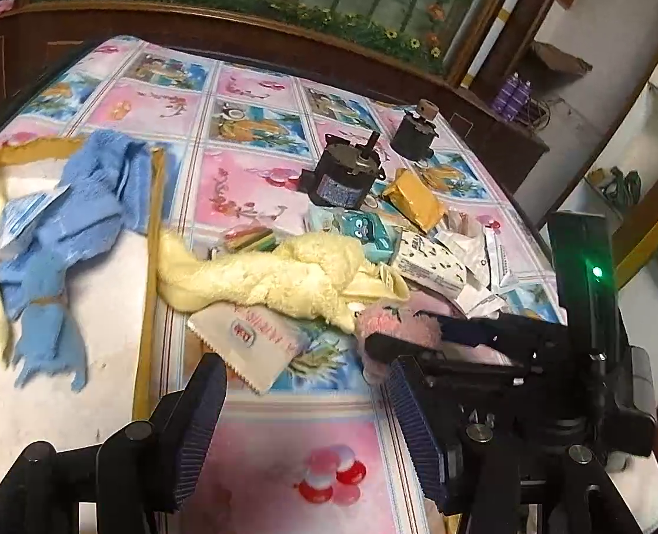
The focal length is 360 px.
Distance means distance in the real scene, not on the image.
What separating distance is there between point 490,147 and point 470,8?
0.647 meters

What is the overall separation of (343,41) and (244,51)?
1.240 ft

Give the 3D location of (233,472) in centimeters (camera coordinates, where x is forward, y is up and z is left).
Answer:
(17.3, -11.4, 5.2)

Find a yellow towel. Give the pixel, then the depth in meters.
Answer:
(264,279), 0.231 meters

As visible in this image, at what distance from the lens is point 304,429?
0.208m

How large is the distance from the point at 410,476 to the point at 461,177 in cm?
48.0

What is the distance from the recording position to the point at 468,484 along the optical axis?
0.062 metres

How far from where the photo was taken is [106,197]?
0.701 ft

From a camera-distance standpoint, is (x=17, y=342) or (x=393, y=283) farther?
(x=393, y=283)

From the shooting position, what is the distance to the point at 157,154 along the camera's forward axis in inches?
10.50

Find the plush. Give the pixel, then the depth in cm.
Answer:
[390, 322], 24.1 cm

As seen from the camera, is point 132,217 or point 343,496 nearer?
point 343,496

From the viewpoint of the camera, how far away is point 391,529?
178 mm

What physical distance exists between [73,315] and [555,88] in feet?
6.773

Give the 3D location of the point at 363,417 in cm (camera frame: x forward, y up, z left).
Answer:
(22.8, -10.0, -2.4)

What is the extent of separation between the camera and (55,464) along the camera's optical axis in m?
0.056

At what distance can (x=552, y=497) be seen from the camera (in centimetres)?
5.5

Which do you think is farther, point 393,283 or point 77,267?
point 393,283

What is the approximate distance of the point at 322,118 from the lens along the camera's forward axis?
53.0 cm

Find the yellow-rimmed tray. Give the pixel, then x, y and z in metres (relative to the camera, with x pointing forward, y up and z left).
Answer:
(149, 274), at (0.189, -0.004, 0.102)
